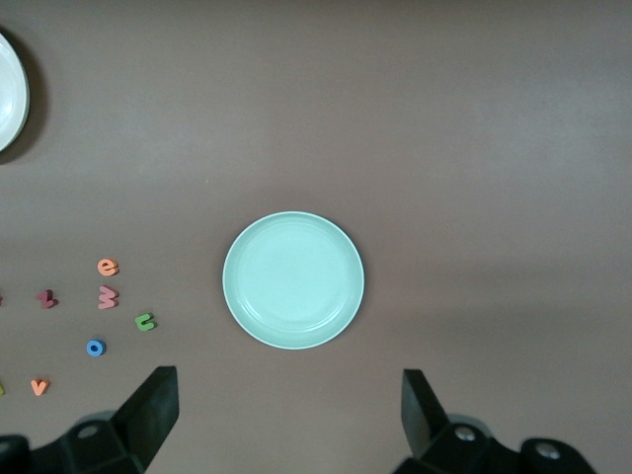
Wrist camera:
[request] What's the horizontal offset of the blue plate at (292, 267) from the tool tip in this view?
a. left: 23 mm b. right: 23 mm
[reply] a.
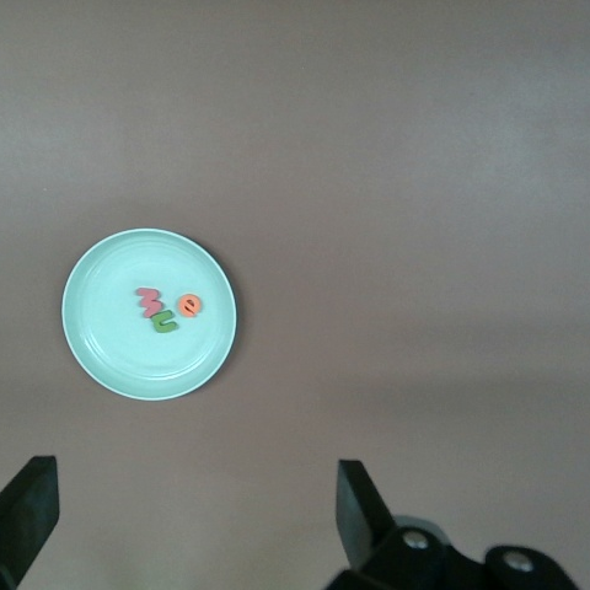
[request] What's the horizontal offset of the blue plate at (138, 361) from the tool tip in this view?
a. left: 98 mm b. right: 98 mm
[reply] a.
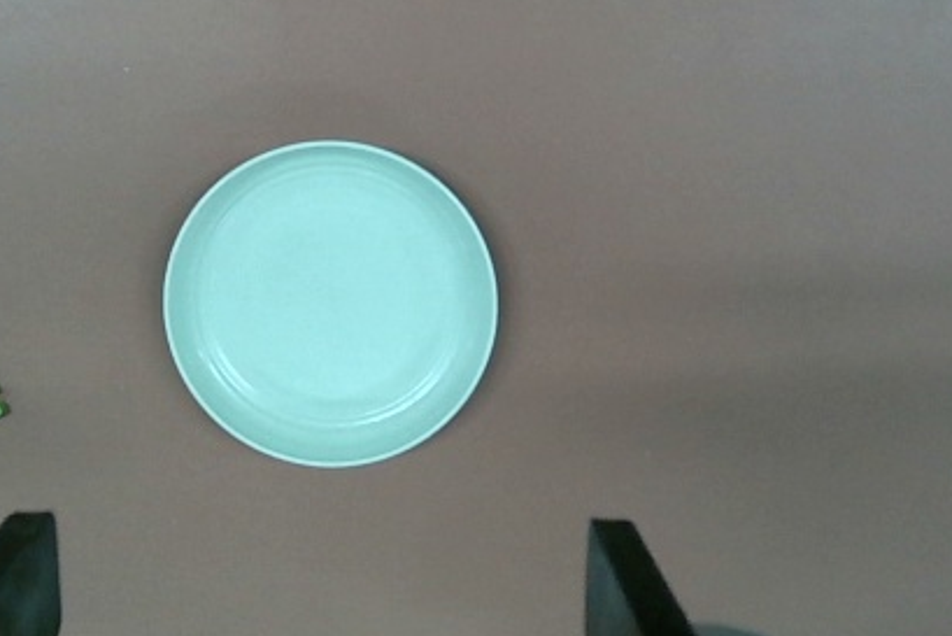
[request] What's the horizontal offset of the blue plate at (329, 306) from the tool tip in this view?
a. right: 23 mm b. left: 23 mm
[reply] b.
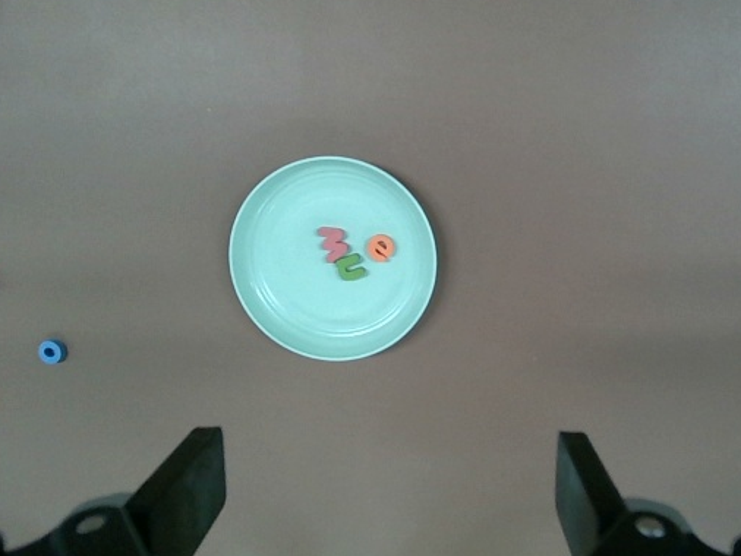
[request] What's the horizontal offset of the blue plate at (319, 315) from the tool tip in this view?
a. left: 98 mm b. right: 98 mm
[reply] a.
